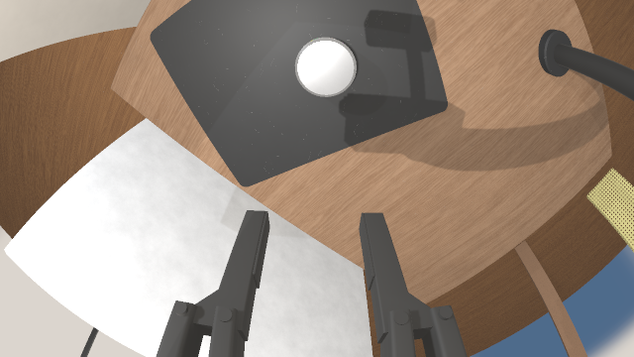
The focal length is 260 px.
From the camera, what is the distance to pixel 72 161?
4.108 ft

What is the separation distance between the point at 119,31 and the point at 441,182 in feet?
4.665

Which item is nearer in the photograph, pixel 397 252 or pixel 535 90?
pixel 535 90

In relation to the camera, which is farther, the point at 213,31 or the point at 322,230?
the point at 322,230

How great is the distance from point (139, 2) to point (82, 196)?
1.754ft

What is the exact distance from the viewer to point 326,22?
13.09 inches

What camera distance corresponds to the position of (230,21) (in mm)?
329

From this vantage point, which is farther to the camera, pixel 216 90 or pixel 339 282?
pixel 339 282

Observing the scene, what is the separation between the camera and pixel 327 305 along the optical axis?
0.781 m

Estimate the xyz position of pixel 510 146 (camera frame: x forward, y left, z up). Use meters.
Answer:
(0.426, -0.385, 0.064)

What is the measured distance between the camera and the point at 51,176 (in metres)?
1.325

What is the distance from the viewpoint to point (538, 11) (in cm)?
27.9

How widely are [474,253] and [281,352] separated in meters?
0.553

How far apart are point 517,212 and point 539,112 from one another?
0.856 ft

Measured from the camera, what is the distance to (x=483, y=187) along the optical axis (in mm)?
481

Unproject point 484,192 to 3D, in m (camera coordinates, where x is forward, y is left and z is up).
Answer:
(0.488, -0.360, -0.031)

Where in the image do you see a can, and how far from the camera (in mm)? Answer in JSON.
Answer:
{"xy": [325, 66], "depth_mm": 337}

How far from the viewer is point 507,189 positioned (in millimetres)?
483
